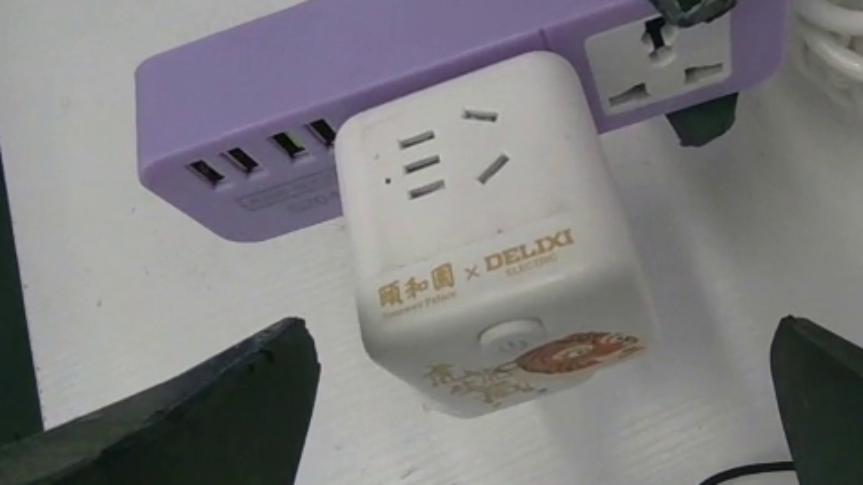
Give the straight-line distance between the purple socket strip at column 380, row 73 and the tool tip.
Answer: About 0.065 meters.
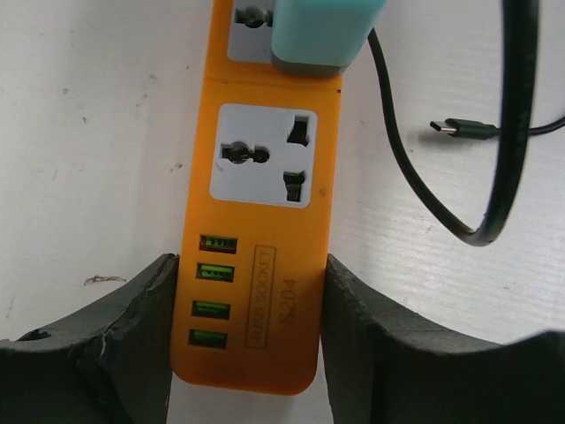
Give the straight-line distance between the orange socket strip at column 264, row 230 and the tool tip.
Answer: About 0.026 meters.
